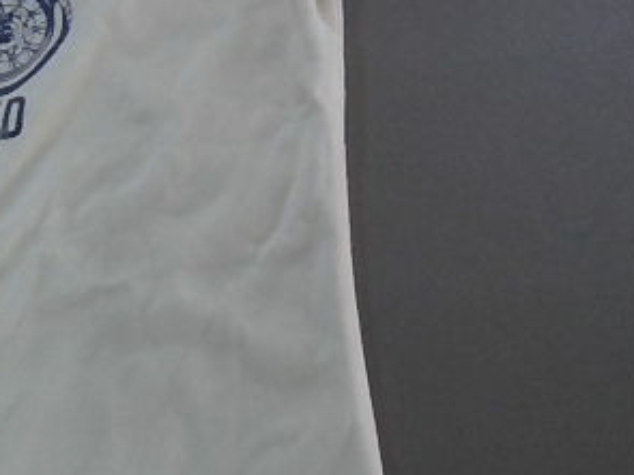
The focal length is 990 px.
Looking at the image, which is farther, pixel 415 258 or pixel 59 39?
pixel 59 39

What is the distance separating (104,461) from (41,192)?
0.094 meters

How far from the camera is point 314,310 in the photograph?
0.302 meters

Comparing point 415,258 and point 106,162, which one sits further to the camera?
point 106,162

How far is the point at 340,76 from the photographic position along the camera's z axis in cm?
33.4

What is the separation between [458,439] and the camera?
28.1 cm

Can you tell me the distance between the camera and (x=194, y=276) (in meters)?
0.314

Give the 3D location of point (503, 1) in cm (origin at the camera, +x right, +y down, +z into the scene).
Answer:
(6.3, -7.9, 33.4)

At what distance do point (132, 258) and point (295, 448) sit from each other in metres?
0.083

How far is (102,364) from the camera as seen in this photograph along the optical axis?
0.307 m

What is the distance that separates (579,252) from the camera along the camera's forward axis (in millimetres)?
296

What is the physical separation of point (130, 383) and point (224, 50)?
0.390 ft

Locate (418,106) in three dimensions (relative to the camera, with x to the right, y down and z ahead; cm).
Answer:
(3.3, -4.3, 32.5)

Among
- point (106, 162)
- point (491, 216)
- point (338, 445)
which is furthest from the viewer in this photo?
point (106, 162)

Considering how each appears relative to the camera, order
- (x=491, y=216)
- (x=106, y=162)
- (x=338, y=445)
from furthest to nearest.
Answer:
(x=106, y=162), (x=491, y=216), (x=338, y=445)

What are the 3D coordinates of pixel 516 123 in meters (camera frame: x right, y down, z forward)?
(0.064, -0.036, 0.316)

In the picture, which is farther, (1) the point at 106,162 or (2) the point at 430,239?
(1) the point at 106,162

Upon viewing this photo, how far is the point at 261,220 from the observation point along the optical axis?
31.7 centimetres

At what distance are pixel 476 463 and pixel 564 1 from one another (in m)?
0.156

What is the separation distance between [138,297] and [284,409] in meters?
0.061

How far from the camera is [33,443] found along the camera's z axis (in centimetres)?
30.0

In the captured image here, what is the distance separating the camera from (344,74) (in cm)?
33.5
